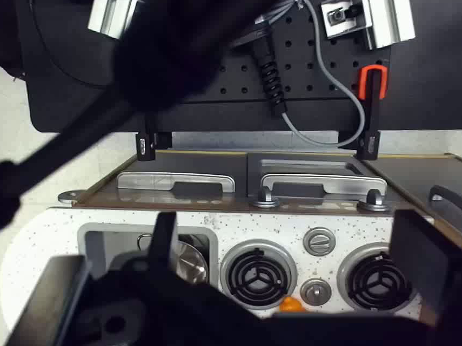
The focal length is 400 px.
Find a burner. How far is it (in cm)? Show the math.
Pixel: (258, 268)
Edge pixels: (221, 274), (295, 274)
Size in the image = 295 - 221 = 74 px
True size ≈ 12.9 cm
Distance from the camera = focal length * true size / size in the image = 400 * 12.9 / 74 = 69.7 cm
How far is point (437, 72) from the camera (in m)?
0.487
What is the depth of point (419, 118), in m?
0.503
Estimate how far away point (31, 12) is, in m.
0.509
